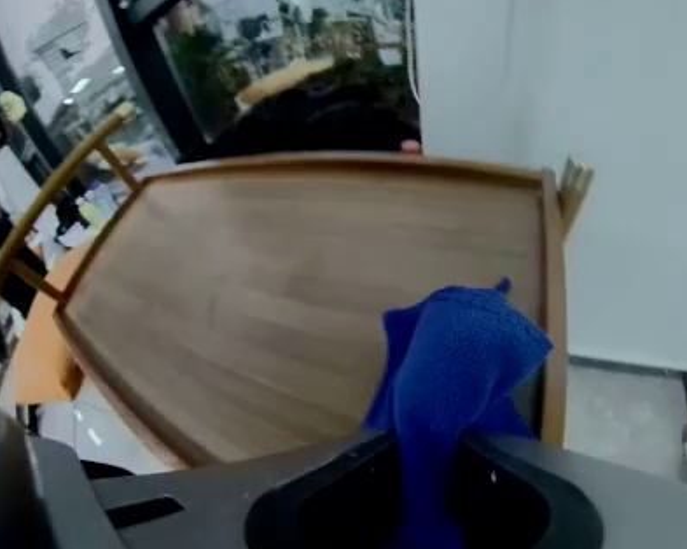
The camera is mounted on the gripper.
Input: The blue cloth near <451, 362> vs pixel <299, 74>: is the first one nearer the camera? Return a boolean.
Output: true
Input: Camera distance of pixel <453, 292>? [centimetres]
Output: 9.7cm
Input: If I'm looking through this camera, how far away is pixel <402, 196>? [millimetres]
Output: 227mm
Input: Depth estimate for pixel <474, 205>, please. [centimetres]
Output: 19.6cm
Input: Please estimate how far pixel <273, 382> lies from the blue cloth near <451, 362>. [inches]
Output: 4.8in
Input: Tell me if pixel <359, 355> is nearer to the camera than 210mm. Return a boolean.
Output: true
